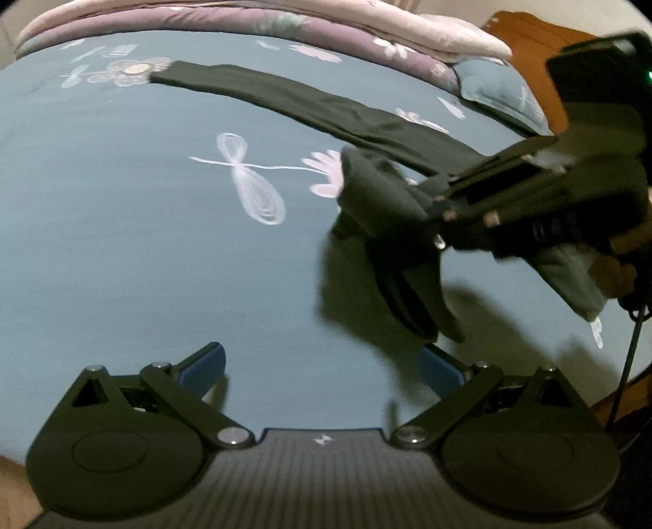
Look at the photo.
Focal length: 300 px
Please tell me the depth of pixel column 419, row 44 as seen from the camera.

around 75.9 centimeters

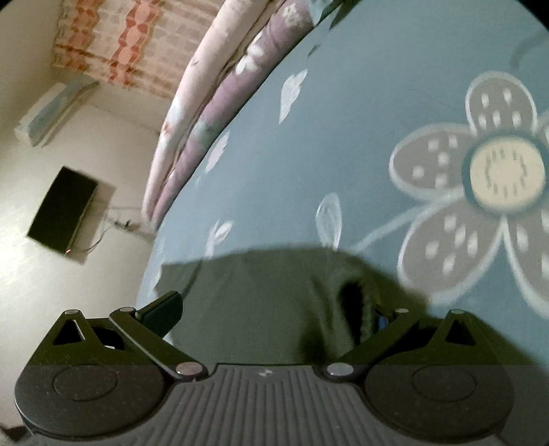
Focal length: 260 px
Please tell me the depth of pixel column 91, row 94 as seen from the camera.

around 196.7 centimeters

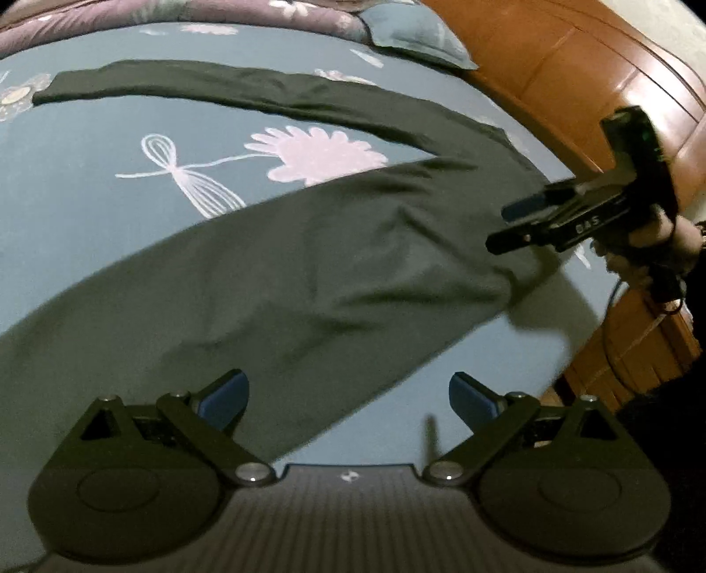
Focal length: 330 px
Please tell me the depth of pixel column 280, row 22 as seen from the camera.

around 64.9 centimeters

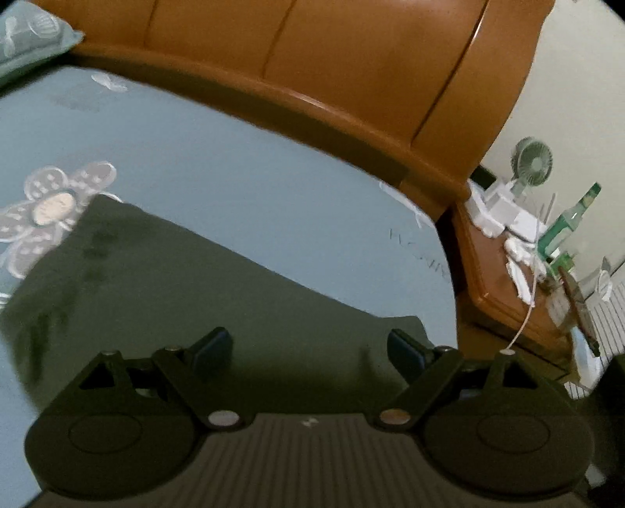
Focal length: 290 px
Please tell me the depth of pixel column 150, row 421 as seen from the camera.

around 5.5 centimeters

